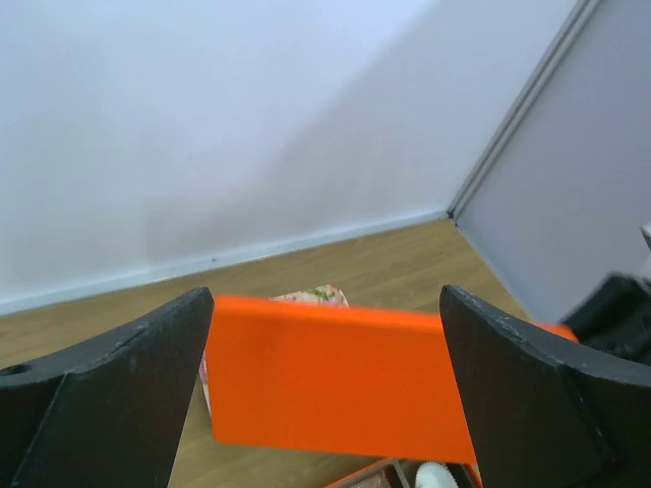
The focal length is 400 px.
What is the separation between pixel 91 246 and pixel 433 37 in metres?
0.645

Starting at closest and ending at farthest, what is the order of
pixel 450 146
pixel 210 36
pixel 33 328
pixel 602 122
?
pixel 210 36, pixel 33 328, pixel 602 122, pixel 450 146

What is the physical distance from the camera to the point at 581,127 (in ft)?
2.562

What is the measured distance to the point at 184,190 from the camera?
2.088 ft

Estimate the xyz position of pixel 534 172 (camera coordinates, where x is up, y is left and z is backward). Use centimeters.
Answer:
(16.8, -46.1, -88.5)

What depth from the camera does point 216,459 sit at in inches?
22.53

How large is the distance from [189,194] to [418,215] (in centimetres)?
60.2

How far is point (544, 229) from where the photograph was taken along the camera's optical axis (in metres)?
0.889

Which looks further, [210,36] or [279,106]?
[279,106]

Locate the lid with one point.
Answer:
(336, 376)

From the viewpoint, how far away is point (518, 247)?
37.63 inches

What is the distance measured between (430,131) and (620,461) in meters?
0.810

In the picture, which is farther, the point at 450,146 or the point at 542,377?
the point at 450,146

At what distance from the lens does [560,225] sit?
855 millimetres

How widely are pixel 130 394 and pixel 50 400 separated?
2.7 centimetres

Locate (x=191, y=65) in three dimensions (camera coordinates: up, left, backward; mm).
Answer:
(228, 172, -495)

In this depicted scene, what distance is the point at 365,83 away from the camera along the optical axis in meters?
0.641

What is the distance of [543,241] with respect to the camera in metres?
0.897
